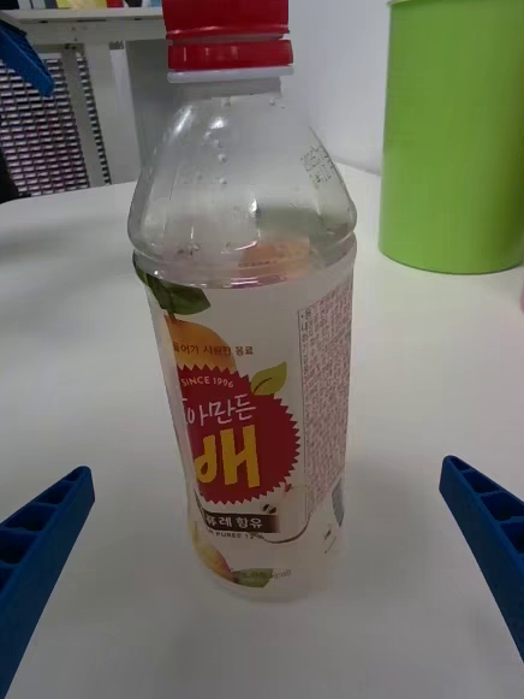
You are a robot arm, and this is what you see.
* **spatial distance the spot at x=418, y=682 to the spot at x=406, y=608 (inches):** 1.0
* **depth to the spot at x=483, y=400 (inches):** 11.3
* **the spot at x=67, y=208 distance from viewpoint (inches):** 28.4
* **the spot at x=227, y=117 observed depth (inches):** 4.5
* **distance camera to the spot at x=406, y=608 (inches):** 7.3
